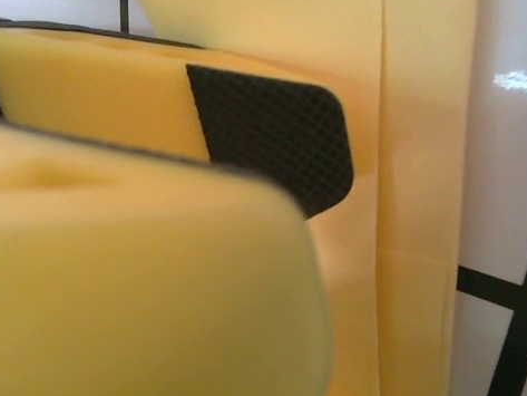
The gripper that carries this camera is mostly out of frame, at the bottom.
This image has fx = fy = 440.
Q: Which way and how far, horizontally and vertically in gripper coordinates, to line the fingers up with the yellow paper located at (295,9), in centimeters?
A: right 1.0 cm; up 7.2 cm
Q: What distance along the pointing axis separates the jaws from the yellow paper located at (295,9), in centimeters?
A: ~1.5 cm
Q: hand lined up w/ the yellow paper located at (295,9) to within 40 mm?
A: no
